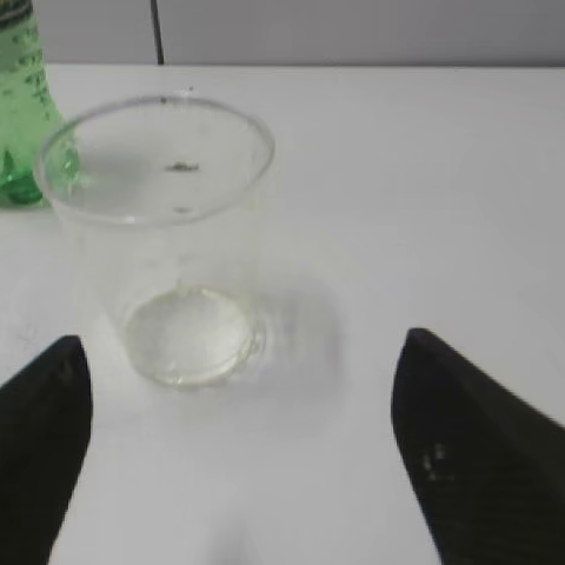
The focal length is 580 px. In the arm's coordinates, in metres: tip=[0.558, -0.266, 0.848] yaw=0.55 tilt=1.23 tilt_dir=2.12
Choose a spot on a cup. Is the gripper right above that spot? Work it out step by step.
Cup: pixel (151, 179)
Going straight down, the gripper lands at: (235, 539)
Offset right in the image ≈ -0.034 m
Offset up in the image ≈ 0.113 m
Image right, in the arm's axes = (cos(yaw), sin(yaw)) = (cos(0.55), sin(0.55)) = (0.853, 0.523)
Image up, in the arm's axes = (-sin(yaw), cos(yaw)) = (-0.523, 0.853)
Move = offset right × image right + offset up × image up = -0.034 × (0.853, 0.523) + 0.113 × (-0.523, 0.853) = (-0.088, 0.079) m
Target = tip + move = (0.558, -0.266) + (-0.088, 0.079) = (0.470, -0.187) m
Length of the move = √((-0.088)² + 0.079²) = 0.118 m
Lined up (within 0.02 m)? 0.118 ≥ 0.02, so no
